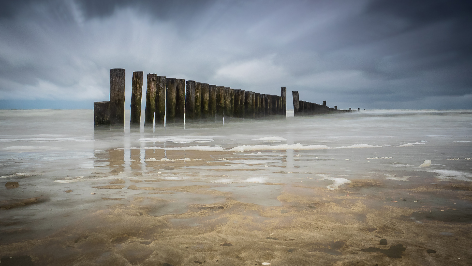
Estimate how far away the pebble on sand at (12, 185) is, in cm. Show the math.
Endpoints: (4, 185), (19, 184)
Real size ~ 9.2 cm
Apparent size = sqrt((19 - 4)**2 + (185 - 184)**2) = 15 px
Focal length ~ 290 px
Depth = focal length * real size / apparent size = 290 * 9.2 / 15 = 177.9 cm
